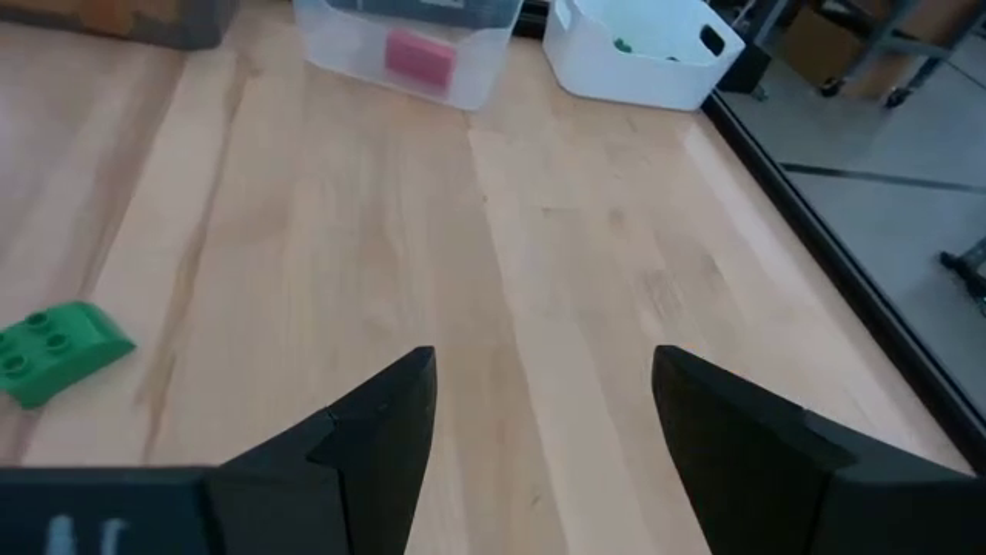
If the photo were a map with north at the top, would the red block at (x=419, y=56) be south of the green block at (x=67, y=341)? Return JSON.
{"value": "no"}

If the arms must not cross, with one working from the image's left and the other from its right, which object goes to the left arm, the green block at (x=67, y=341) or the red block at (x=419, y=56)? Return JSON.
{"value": "the green block"}

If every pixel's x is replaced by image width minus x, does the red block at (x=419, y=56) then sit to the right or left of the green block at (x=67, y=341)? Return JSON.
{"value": "left"}

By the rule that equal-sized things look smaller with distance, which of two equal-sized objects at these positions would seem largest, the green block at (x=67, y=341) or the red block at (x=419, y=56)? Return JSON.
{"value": "the green block"}

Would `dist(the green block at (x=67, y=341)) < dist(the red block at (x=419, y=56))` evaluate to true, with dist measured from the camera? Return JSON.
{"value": "yes"}

